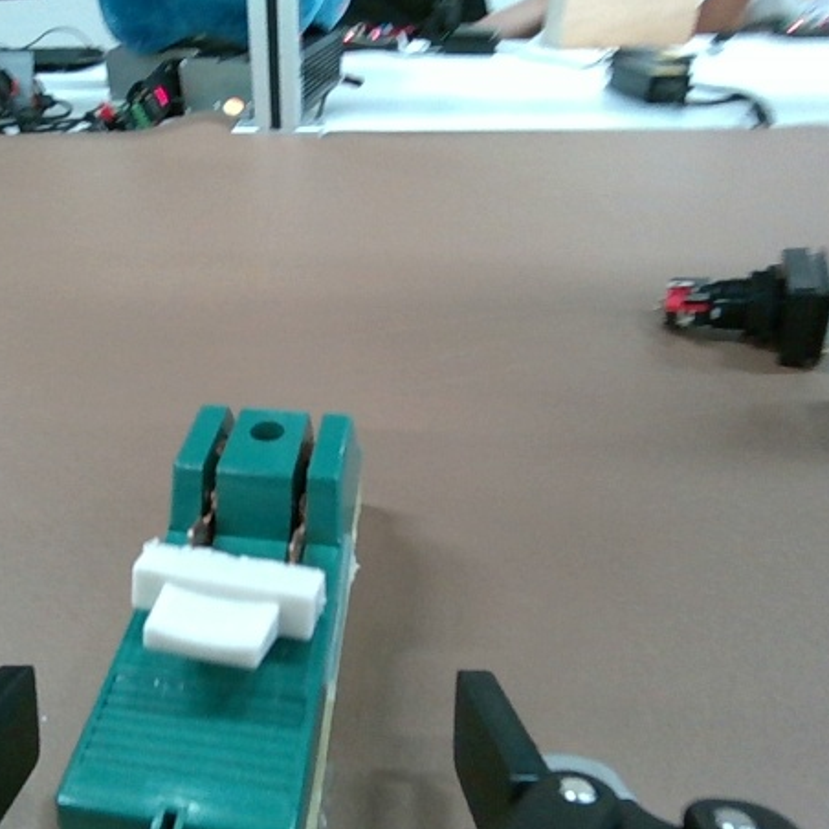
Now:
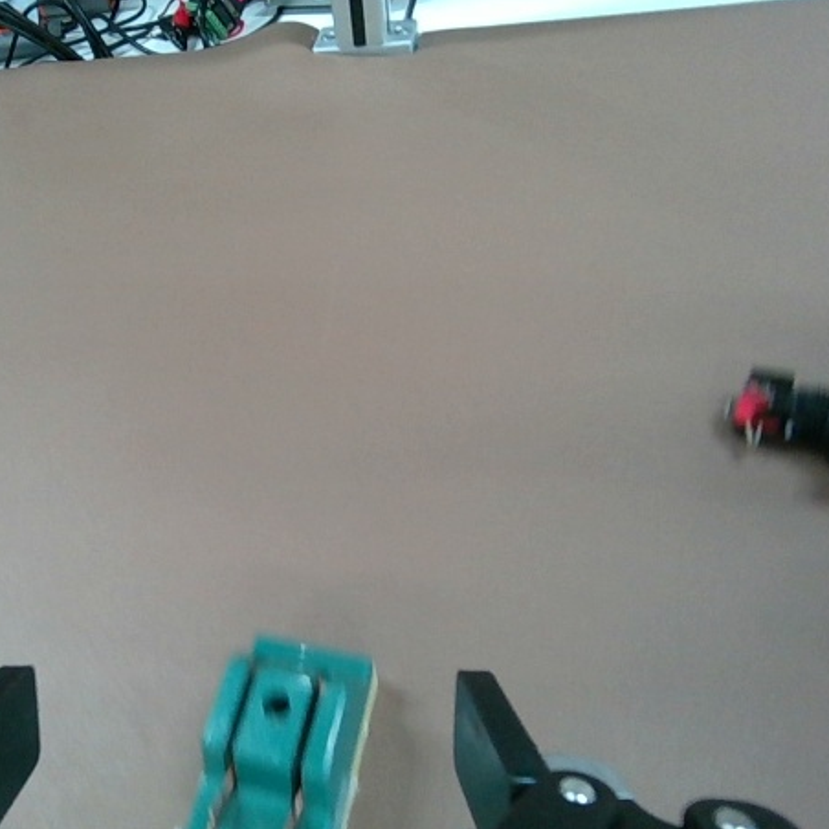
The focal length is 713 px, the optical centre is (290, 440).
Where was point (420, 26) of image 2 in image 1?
[327, 127]
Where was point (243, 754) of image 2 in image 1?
[231, 469]
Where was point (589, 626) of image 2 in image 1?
[577, 454]
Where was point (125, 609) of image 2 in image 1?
[45, 468]
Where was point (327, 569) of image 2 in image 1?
hidden
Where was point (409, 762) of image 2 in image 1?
[411, 566]
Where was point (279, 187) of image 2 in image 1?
[207, 200]
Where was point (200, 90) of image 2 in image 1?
[125, 151]
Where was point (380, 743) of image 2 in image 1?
[373, 554]
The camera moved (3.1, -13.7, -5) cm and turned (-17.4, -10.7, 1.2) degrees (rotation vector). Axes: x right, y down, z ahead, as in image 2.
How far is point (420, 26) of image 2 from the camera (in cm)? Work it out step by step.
In image 1: (327, 127)
Lens distortion: small
Corrected for the turn = (327, 127) rotated by (17.4, 10.7, -1.2) degrees = (477, -201)
Disparity in y = -201 - 26 = -227 px
Pixels from centre = -201 - 440 = -641 px
Depth = (focal length * move down - pixels from centre * move ahead) / disparity = (713 * (-13.7) - (-641) * (-5)) / (-227) = (-9768.1 - 3205) / (-227) = -12973.1 / (-227) = 57.2 cm
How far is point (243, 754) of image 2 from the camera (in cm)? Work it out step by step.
In image 1: (231, 469)
Lens distortion: small
Corrected for the turn = (231, 469) rotated by (17.4, 10.7, -1.2) degrees = (364, 247)
Disparity in y = 247 - 754 = -507 px
Pixels from centre = 247 - 440 = -193 px
Depth = (focal length * move down - pixels from centre * move ahead) / disparity = (713 * (-13.7) - (-193) * (-5)) / (-507) = (-9768.1 - 965) / (-507) = -10733.1 / (-507) = 21.2 cm
